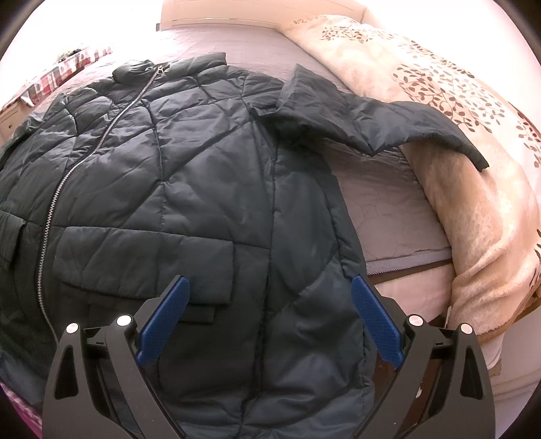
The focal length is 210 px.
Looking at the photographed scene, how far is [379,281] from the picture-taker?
182mm

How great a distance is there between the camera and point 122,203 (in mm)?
127

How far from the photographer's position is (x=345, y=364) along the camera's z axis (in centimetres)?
10.9

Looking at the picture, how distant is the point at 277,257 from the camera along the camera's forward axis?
141 mm

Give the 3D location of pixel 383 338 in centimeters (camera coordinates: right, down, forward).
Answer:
(4.8, 4.9, 6.8)

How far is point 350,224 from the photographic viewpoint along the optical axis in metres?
0.168

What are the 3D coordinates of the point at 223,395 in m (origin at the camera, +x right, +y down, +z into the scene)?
(-0.030, 0.113, 0.098)

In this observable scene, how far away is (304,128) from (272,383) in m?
0.213

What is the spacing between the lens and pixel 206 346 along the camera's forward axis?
10.7cm

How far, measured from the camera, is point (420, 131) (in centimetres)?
18.8

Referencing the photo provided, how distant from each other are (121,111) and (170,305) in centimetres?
30.2

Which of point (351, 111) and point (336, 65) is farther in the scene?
point (336, 65)

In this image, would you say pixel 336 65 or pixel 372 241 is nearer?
pixel 372 241

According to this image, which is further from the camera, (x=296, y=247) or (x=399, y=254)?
(x=399, y=254)

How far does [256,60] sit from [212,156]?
19.98 inches

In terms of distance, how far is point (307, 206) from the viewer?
16.8cm

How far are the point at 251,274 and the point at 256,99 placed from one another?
248mm

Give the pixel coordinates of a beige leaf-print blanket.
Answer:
(456, 111)

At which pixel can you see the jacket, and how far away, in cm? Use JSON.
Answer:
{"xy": [202, 189], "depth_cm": 15.2}
